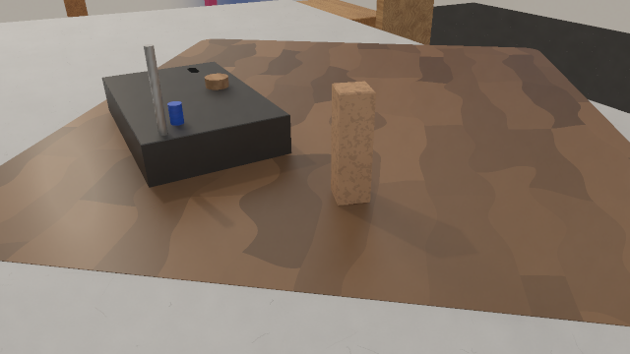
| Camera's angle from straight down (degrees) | 62 |
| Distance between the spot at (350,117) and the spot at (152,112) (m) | 0.147 |
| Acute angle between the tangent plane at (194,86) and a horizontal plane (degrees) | 0 |
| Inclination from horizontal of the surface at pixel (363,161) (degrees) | 90 |
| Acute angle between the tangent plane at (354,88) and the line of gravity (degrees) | 88 |
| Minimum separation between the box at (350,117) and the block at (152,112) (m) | 0.056 |
